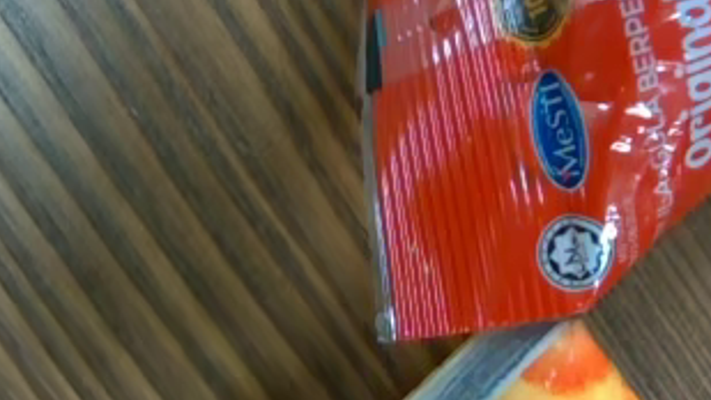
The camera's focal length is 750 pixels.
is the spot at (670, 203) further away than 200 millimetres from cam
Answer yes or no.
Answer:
No.
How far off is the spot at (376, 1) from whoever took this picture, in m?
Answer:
0.121 metres.
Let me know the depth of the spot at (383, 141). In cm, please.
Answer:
11.7 centimetres.
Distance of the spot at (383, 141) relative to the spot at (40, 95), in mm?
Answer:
63 millimetres.
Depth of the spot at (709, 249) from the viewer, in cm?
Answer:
15.5 centimetres.
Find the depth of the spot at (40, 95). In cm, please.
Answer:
13.1 centimetres.
